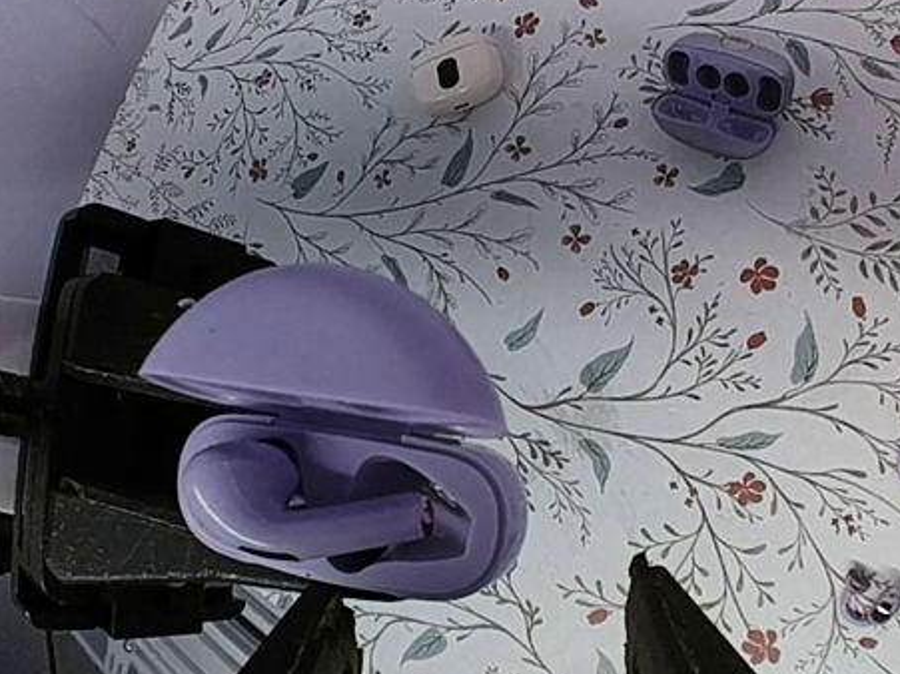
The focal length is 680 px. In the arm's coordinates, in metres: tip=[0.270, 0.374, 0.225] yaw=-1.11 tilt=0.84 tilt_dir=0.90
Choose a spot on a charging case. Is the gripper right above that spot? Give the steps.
Charging case: pixel (328, 363)
Going straight down, the gripper lands at: (700, 496)
Offset right in the picture ~ -0.002 m
Offset up in the picture ~ 0.032 m
Picture right, in the arm's axes = (cos(yaw), sin(yaw)) = (cos(-1.11), sin(-1.11)) = (0.445, -0.896)
Picture up, in the arm's axes = (-sin(yaw), cos(yaw)) = (0.896, 0.445)
Move = offset right * picture right + offset up * picture up = -0.002 * (0.445, -0.896) + 0.032 * (0.896, 0.445) = (0.028, 0.016) m
New position = tip + move = (0.270, 0.374) + (0.028, 0.016) = (0.298, 0.390) m
Distance to move = sqrt(0.028**2 + 0.016**2) = 0.032 m
Lined up (within 0.02 m)? 0.032 >= 0.02, so no
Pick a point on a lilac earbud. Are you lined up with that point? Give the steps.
Lilac earbud: pixel (244, 479)
Going straight down, the gripper lands at: (700, 496)
Offset right in the picture ~ -0.018 m
Offset up in the picture ~ 0.019 m
Picture right, in the arm's axes = (cos(yaw), sin(yaw)) = (cos(-1.11), sin(-1.11)) = (0.445, -0.896)
Picture up, in the arm's axes = (-sin(yaw), cos(yaw)) = (0.896, 0.445)
Move = offset right * picture right + offset up * picture up = -0.018 * (0.445, -0.896) + 0.019 * (0.896, 0.445) = (0.009, 0.025) m
New position = tip + move = (0.270, 0.374) + (0.009, 0.025) = (0.279, 0.399) m
Distance to move = sqrt(0.009**2 + 0.025**2) = 0.027 m
Lined up (within 0.02 m)? 0.027 >= 0.02, so no
